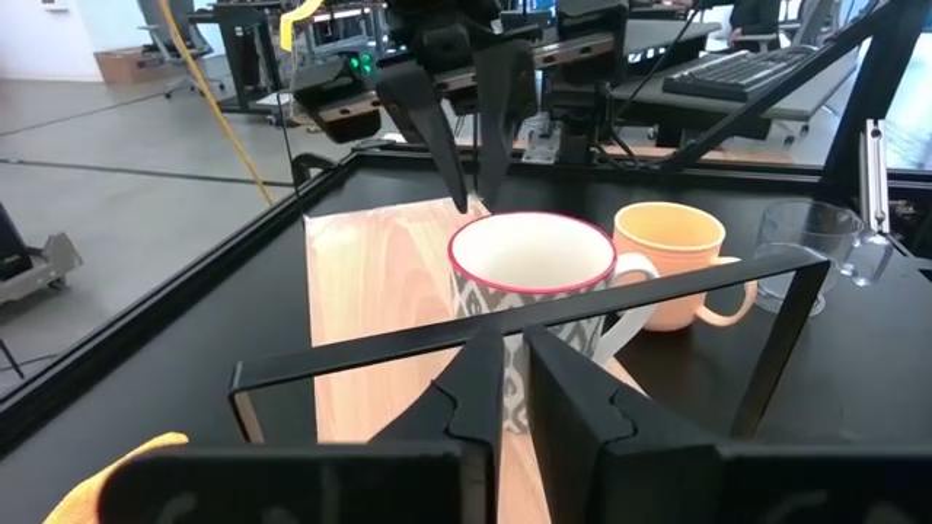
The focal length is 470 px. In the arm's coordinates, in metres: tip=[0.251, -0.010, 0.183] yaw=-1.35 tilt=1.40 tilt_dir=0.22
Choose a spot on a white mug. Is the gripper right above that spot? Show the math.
White mug: pixel (532, 270)
Spot straight below the gripper: below the picture
Error right in the picture ~ 0.021 m
Error up in the picture ~ 0.119 m
Picture right, in the arm's axes = (cos(yaw), sin(yaw)) = (cos(-1.35), sin(-1.35)) = (0.219, -0.976)
Picture up, in the arm's axes = (-sin(yaw), cos(yaw)) = (0.976, 0.219)
Move = error right * picture right + error up * picture up = 0.021 * (0.219, -0.976) + 0.119 * (0.976, 0.219) = (0.121, 0.006) m
Goal = tip + move = (0.251, -0.010) + (0.121, 0.006) = (0.372, -0.004) m
Distance to move = sqrt(0.121**2 + 0.006**2) = 0.121 m
Lined up (within 0.02 m)? 0.121 >= 0.02, so no
